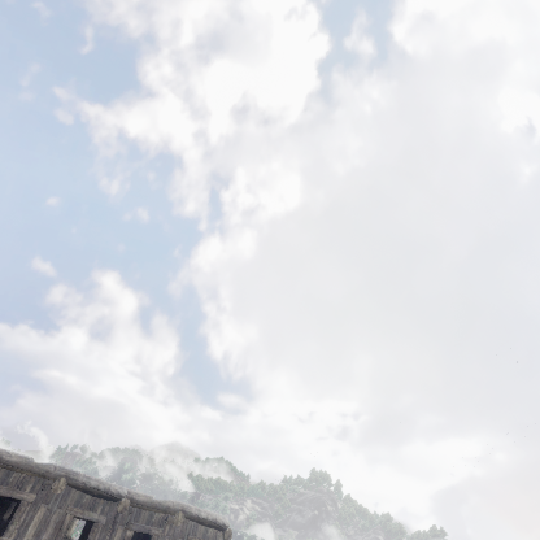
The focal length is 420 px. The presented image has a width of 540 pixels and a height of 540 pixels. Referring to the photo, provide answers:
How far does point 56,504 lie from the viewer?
14.6m

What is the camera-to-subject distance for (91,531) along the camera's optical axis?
14843mm

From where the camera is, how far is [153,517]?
1613cm

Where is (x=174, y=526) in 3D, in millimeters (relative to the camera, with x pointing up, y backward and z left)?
(-9138, -16400, 3205)

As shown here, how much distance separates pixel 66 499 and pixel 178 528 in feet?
13.6

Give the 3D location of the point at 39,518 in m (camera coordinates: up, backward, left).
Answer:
(-7.40, -14.18, 6.74)

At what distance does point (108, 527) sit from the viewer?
49.8ft

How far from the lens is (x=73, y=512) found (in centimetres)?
1469

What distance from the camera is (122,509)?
15.6 metres

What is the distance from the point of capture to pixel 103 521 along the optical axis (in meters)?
15.1

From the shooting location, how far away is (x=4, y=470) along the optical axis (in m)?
14.1

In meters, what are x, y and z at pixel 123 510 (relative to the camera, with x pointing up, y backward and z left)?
(-8.06, -15.58, 4.73)

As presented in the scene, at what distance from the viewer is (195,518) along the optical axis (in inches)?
665

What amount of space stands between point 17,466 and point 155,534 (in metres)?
5.14
